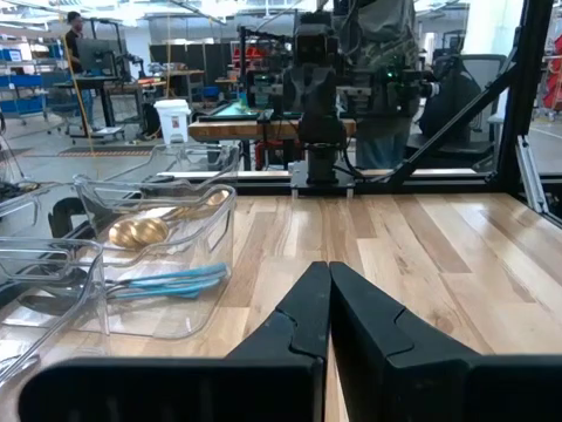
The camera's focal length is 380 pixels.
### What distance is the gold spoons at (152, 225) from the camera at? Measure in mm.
592mm

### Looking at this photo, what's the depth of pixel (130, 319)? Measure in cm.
40.6cm

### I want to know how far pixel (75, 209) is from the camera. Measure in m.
0.605m

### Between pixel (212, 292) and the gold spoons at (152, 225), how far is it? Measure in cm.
19.8cm

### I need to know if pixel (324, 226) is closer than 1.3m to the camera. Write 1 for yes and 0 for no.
1

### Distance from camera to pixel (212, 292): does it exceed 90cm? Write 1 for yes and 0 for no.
0

